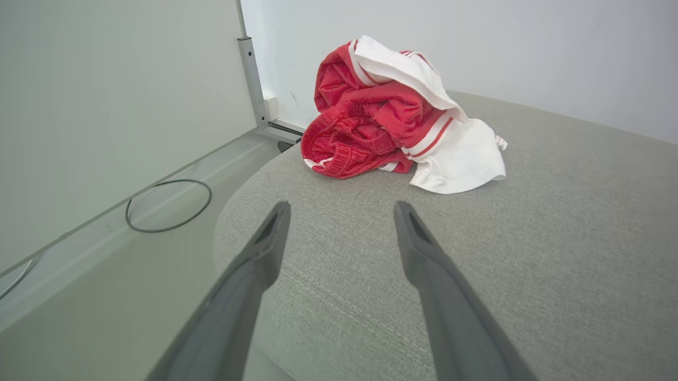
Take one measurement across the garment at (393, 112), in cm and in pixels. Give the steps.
Real size ≈ 21.7 cm
Edges: (315, 101), (489, 127)
Apparent size = sqrt((489 - 315)^2 + (127 - 101)^2) = 176 px
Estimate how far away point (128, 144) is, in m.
0.636
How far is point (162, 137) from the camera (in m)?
0.703
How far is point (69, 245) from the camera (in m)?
0.640
